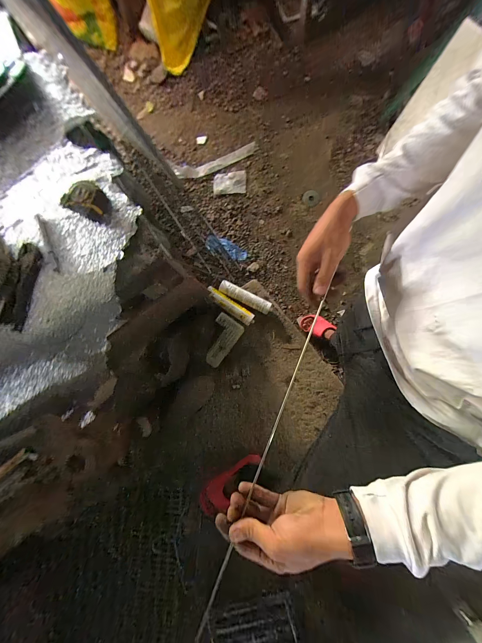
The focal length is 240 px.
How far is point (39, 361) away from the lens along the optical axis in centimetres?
49.6

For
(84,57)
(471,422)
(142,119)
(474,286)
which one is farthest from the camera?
(142,119)

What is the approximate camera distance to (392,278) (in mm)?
372

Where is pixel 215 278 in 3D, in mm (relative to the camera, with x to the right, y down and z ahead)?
(-146, -248, 1398)

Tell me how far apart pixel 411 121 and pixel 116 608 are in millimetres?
2372

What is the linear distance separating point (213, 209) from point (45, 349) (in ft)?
4.11

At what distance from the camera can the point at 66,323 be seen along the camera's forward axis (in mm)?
488

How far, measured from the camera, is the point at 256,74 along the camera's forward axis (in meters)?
1.59

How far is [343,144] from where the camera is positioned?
4.989ft

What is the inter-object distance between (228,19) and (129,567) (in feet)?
9.82

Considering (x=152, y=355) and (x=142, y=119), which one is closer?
(x=152, y=355)

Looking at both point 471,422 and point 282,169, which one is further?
point 282,169

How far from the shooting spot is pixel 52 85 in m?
0.54

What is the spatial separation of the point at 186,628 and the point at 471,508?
96.3 cm

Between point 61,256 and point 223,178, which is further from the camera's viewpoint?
point 223,178

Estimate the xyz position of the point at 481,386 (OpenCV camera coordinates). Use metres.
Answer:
(0.281, 0.075, 0.281)

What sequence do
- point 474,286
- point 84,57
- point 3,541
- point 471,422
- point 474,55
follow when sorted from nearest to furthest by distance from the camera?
point 474,286
point 471,422
point 3,541
point 84,57
point 474,55

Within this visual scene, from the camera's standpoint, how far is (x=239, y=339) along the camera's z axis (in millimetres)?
953

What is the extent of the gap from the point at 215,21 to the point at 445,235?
236.9 cm

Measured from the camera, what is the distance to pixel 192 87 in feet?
5.22

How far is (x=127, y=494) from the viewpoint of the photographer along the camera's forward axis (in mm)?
863

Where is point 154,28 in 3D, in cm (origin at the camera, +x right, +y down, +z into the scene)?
(-50.8, -172.3, 141.9)

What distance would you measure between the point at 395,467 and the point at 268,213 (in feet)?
4.63
